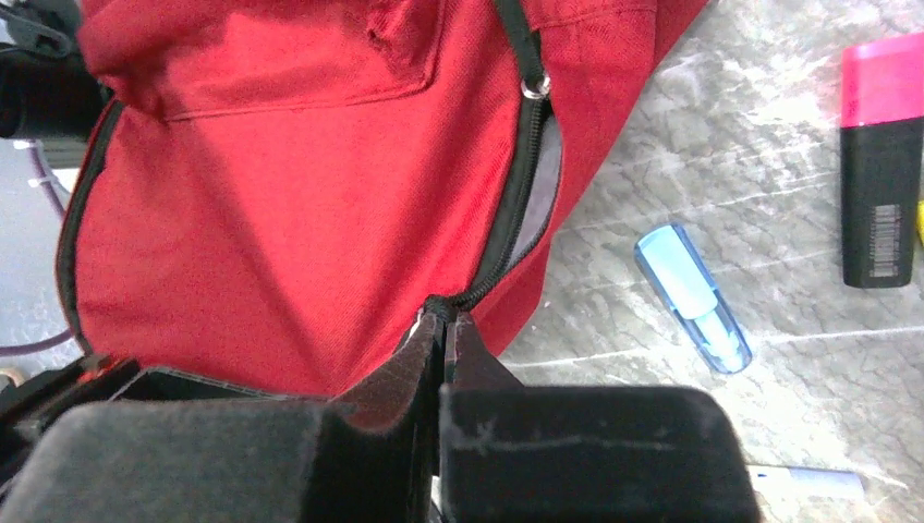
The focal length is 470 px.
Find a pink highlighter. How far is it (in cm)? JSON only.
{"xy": [883, 163], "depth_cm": 19.6}
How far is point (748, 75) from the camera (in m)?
0.218
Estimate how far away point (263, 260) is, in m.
0.218
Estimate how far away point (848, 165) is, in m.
0.202
